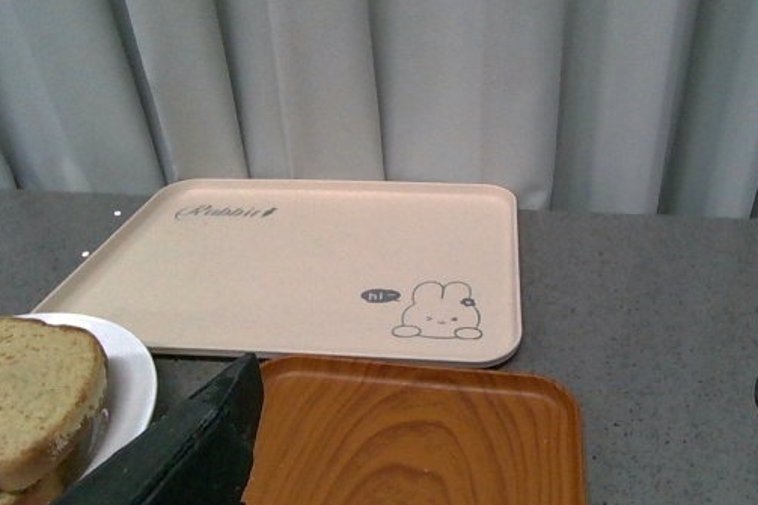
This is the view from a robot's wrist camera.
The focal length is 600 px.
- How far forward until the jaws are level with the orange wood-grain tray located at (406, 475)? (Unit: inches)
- Around 6.0 inches.
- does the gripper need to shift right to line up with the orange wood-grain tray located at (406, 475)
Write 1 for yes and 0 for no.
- 0
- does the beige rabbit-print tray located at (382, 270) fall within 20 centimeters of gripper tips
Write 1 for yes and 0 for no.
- 0
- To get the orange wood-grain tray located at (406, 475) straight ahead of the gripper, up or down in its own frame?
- Down.
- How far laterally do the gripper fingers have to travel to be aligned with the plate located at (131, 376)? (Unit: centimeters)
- 20.7 centimeters left.
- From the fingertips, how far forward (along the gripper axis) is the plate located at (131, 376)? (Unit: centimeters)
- Around 20.3 centimeters.
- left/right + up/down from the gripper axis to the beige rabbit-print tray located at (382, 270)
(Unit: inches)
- 2.6 inches left and 8.7 inches down.
